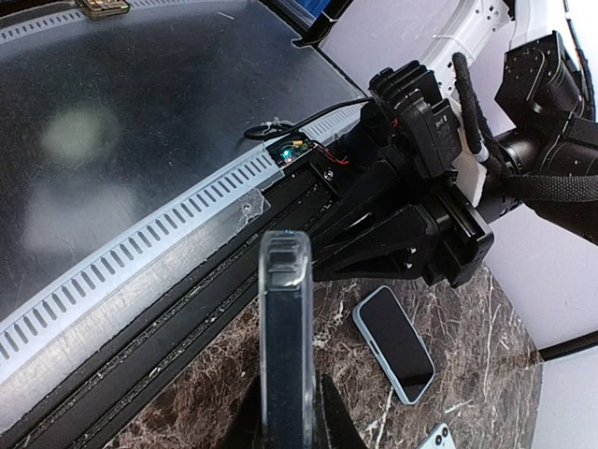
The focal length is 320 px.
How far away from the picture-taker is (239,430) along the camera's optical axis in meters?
0.062

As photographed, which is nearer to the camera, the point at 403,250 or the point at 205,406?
the point at 403,250

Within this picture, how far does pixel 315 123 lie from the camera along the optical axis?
1.594 feet

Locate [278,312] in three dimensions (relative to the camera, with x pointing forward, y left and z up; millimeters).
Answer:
(62, 2, -17)

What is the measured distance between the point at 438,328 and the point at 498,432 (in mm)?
270

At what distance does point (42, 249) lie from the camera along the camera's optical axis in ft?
0.714

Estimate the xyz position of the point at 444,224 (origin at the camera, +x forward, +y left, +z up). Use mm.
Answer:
(164, -86, 0)

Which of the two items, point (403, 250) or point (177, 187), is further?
point (177, 187)

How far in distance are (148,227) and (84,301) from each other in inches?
3.63

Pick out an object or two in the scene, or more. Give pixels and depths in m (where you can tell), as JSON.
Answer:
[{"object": "dark phone", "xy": [285, 355], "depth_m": 0.060}, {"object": "clear phone case", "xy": [285, 253]}]

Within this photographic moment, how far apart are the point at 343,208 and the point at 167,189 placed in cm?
19.5

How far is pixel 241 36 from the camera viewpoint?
499 mm

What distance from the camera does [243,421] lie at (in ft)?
0.215

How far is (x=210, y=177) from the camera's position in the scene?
0.342m

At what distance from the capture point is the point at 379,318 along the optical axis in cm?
36.7

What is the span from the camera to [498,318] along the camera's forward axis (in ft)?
1.807

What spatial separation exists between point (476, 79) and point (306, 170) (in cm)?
38.6
